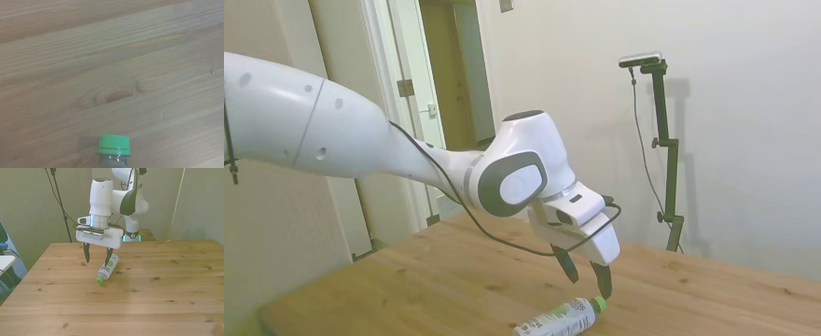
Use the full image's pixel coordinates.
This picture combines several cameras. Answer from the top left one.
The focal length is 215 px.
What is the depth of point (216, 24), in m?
0.296
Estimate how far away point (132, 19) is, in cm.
28.7
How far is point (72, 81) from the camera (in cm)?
25.4
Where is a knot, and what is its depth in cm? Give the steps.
Location: (117, 95)
Endpoints: (107, 99), (131, 92)
Apparent size = √((131 - 107)² + (99 - 92)²) = 25 px
True size ≈ 3.0 cm
Distance = focal length · true size / apparent size = 215 · 3.0 / 25 = 25.8 cm
